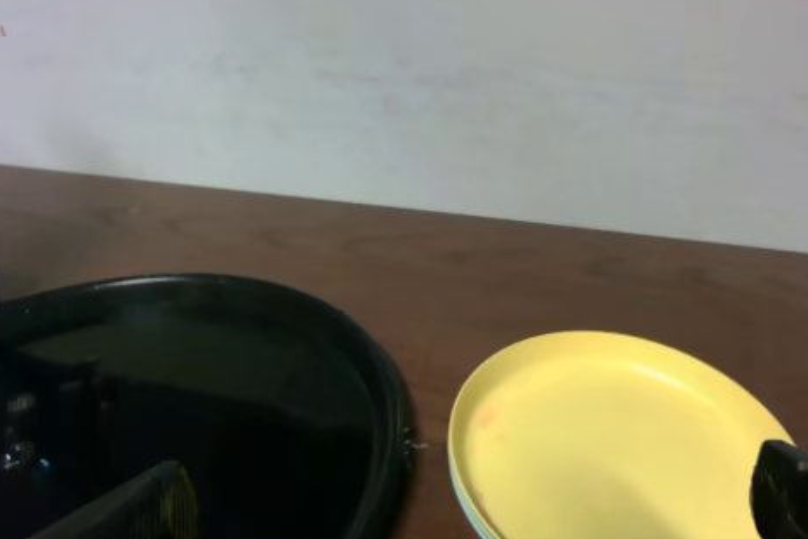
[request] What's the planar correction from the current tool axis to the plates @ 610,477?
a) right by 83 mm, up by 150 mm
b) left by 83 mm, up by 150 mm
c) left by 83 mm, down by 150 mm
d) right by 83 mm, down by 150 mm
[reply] d)
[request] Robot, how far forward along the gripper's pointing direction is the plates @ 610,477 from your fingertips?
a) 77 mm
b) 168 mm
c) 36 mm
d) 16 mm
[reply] b)
